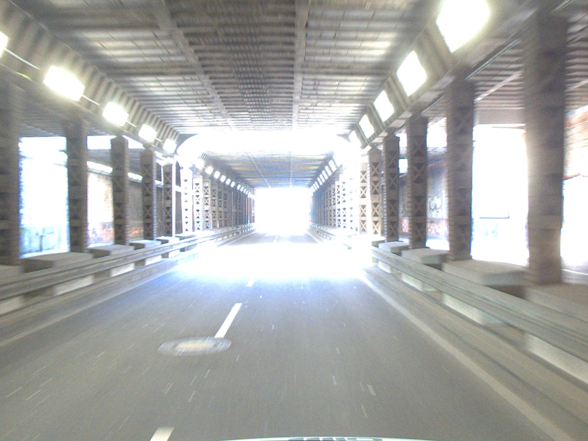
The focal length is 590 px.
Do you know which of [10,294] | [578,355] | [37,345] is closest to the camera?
[578,355]

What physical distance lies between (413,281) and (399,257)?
1.06 metres

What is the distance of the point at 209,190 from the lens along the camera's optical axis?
3510cm

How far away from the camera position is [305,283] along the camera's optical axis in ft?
47.0

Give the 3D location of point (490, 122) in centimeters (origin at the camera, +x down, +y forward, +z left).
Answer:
(-269, 1691, -564)

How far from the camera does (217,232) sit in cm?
3599

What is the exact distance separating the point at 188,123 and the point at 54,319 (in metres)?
12.4

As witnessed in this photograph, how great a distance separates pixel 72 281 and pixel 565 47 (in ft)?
30.5

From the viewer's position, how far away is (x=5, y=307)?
893cm

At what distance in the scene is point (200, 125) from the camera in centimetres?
2157

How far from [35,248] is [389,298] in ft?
61.3

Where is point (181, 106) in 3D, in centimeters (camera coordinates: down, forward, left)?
(-326, 1775, 335)

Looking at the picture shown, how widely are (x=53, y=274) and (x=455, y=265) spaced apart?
687 centimetres

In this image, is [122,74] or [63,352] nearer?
[63,352]

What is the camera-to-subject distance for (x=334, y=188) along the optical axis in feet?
127

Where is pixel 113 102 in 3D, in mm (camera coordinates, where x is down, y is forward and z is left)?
(-2869, 15194, 4610)

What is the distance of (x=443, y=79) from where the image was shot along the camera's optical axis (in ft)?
35.9

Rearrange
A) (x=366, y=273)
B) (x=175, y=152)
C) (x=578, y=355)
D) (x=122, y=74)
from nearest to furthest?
(x=578, y=355)
(x=122, y=74)
(x=366, y=273)
(x=175, y=152)

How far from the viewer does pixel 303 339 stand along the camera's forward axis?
25.2 ft

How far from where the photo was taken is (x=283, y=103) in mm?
17807

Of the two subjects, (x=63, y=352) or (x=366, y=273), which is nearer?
(x=63, y=352)

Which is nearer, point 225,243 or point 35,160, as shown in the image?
point 35,160

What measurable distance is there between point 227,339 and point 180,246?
15.6 metres
